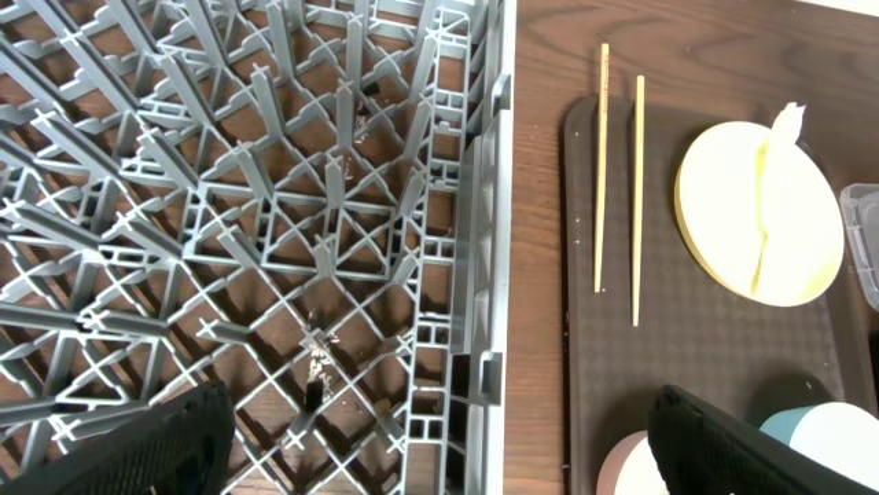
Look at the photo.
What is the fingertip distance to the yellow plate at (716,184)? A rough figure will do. 447 millimeters
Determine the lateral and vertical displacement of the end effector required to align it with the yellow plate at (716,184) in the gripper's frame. 270 millimeters right, 64 millimeters down
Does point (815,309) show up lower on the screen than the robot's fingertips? no
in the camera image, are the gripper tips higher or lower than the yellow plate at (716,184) lower
